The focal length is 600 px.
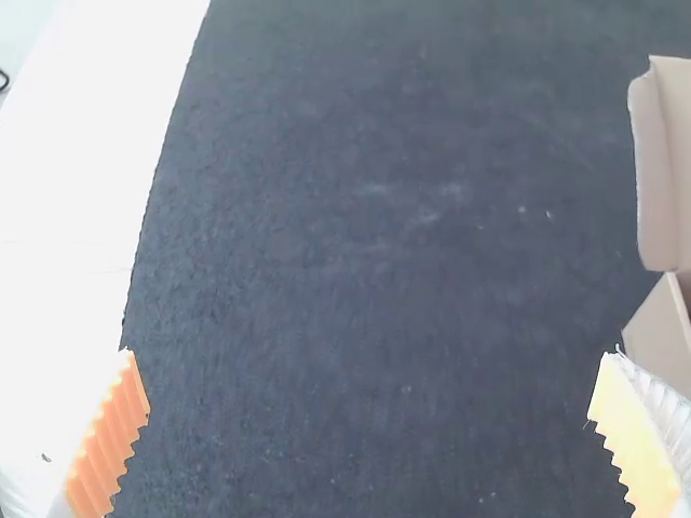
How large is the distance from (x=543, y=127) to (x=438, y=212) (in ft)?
0.415

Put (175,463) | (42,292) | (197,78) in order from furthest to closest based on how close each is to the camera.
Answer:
(197,78) > (42,292) > (175,463)

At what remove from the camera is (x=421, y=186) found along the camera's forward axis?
43.7cm

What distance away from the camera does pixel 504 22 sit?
21.11 inches

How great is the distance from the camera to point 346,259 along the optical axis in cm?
40.9

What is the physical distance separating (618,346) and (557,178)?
0.466 feet

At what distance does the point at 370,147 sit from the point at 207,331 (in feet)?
0.621

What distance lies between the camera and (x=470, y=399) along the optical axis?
0.357 metres

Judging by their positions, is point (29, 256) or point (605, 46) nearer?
point (29, 256)

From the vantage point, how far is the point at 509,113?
472 mm

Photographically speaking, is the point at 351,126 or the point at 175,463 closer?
the point at 175,463

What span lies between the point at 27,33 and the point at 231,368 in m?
0.660

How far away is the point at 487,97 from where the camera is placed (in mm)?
481

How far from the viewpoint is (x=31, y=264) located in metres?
0.432

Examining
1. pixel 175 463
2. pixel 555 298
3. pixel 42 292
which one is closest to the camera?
pixel 175 463

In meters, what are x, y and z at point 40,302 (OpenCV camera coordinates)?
(-0.270, 0.027, 0.414)

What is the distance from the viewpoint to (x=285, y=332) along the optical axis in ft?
1.260

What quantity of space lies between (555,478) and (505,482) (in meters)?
0.032

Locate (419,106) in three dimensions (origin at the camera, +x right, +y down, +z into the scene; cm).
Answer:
(3.9, -13.6, 47.8)

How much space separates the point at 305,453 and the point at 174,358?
0.110 m

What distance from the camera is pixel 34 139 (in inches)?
19.98

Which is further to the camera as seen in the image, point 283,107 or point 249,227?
point 283,107

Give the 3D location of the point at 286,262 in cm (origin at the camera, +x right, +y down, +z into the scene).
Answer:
(-5.9, -0.5, 40.9)
